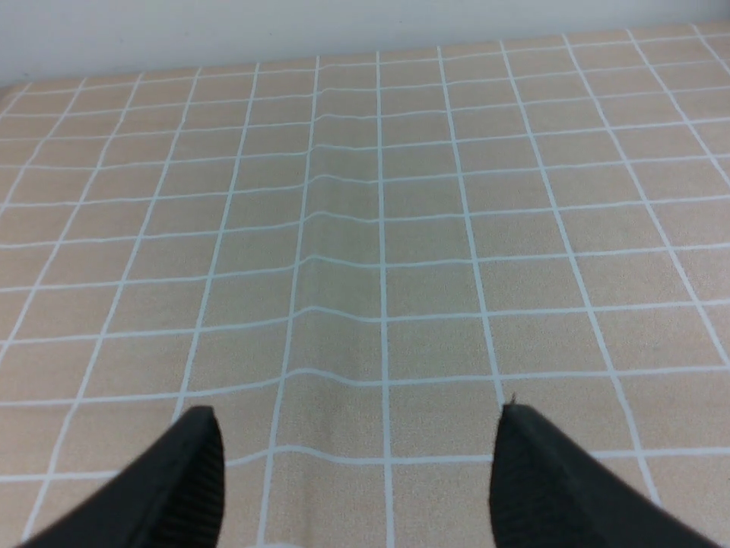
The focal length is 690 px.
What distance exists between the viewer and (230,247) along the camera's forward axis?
38.1 cm

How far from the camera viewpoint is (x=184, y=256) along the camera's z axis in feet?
1.24

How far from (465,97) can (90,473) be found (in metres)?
0.34

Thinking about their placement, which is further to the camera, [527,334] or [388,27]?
[388,27]

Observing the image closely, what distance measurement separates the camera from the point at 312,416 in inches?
11.36

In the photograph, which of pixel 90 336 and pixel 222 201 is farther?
pixel 222 201

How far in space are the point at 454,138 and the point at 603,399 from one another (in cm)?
21.7

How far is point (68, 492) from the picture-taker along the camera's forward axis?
27.1 centimetres

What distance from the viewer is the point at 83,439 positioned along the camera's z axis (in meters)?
0.29

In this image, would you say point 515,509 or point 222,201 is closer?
point 515,509

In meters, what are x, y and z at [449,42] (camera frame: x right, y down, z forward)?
(0.068, -0.188, 0.562)

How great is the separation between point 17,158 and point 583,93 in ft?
1.28

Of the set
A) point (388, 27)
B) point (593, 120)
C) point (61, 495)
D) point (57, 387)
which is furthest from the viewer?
point (388, 27)

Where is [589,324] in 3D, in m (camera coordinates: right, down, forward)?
(0.102, 0.023, 0.317)

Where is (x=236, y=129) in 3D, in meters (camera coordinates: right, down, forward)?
(-0.090, -0.101, 0.480)

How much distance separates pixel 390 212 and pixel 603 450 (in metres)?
0.18

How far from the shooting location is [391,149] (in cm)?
44.2

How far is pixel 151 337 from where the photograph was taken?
13.11 inches

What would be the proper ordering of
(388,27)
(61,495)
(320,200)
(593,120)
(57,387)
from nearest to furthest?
(61,495) < (57,387) < (320,200) < (593,120) < (388,27)

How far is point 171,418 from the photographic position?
0.969 ft

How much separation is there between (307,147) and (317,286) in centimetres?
13.9

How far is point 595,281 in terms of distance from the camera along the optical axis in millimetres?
338

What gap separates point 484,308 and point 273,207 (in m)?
0.15
